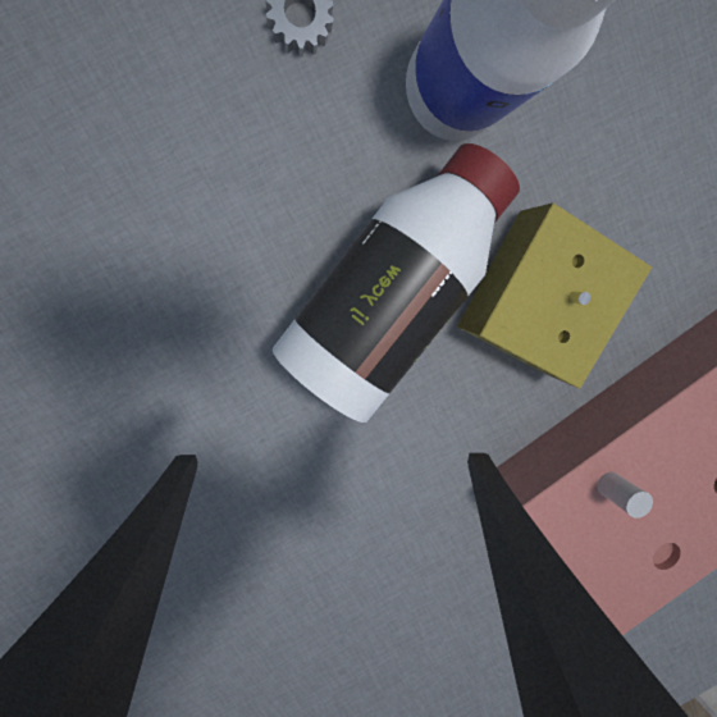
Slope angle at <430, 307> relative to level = 24°
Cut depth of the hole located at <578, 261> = 0.5cm
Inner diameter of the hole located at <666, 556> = 1.5cm
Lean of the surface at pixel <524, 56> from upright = 28°
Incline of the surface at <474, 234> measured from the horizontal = 33°
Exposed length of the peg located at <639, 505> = 1.8cm
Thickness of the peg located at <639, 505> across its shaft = 1.2cm
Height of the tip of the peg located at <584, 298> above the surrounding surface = 0.7cm
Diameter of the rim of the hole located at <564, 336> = 0.6cm
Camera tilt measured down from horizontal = 75°
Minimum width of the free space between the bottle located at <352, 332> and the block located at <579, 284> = 1.2cm
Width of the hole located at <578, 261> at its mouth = 0.6cm
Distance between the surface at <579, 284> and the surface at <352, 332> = 10.4cm
